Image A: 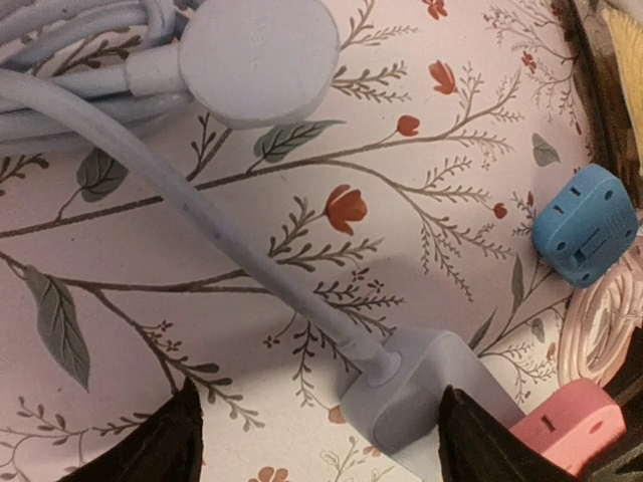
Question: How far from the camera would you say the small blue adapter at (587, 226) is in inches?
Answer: The camera depth at the small blue adapter at (587, 226) is 5.2 inches.

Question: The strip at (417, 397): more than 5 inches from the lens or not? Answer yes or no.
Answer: no

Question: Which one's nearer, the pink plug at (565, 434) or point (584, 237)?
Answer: Of the pink plug at (565, 434) and point (584, 237), the camera is closer to the pink plug at (565, 434).

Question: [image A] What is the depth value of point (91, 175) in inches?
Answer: Along the camera's viewing axis, point (91, 175) is 3.2 inches out.

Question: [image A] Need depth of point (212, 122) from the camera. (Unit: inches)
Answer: The camera sees point (212, 122) at a depth of 3.8 inches.

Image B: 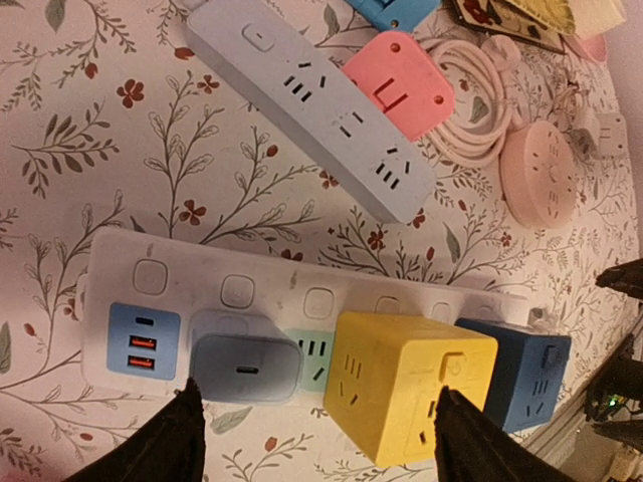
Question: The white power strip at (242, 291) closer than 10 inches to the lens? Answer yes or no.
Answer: yes

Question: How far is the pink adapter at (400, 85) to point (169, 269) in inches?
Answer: As the crow flies, the pink adapter at (400, 85) to point (169, 269) is 6.4 inches.

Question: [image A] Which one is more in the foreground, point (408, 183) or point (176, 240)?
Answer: Of point (408, 183) and point (176, 240), the lower depth value goes to point (176, 240).

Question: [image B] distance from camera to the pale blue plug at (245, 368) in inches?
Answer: The pale blue plug at (245, 368) lies at roughly 4.6 inches from the camera.

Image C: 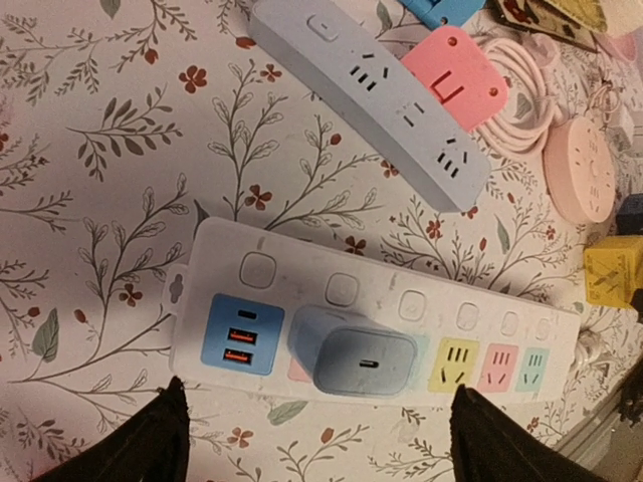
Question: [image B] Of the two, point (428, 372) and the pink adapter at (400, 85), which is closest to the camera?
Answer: Of point (428, 372) and the pink adapter at (400, 85), the lower depth value goes to point (428, 372).

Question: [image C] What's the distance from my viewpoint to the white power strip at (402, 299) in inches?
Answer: The camera is separated from the white power strip at (402, 299) by 6.8 inches.

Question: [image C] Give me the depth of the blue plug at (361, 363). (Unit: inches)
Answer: The distance between the lens and the blue plug at (361, 363) is 4.7 inches.

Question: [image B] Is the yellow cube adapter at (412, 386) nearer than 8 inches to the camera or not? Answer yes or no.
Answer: yes

